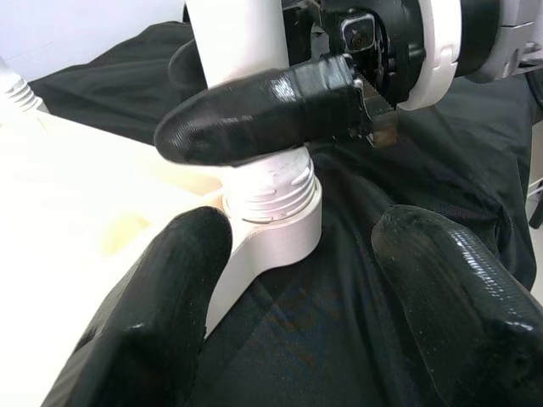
Looking at the corner socket at (276, 216) and pixel (474, 247), the camera sits closer to pixel (474, 247).
In the comparison between pixel (304, 376) and pixel (442, 315), the closer to the camera is pixel (442, 315).
The image puts pixel (412, 234) at a depth of 8 cm.
A straight line from pixel (417, 241) to the corner socket at (276, 216) would be 10 cm long.
The distance of pixel (199, 32) from pixel (442, 315) is about 11 cm.
Measured from the camera, pixel (144, 119) is 34 cm away.
From the camera's viewpoint, the closer of pixel (417, 241) and pixel (199, 32) is pixel (417, 241).
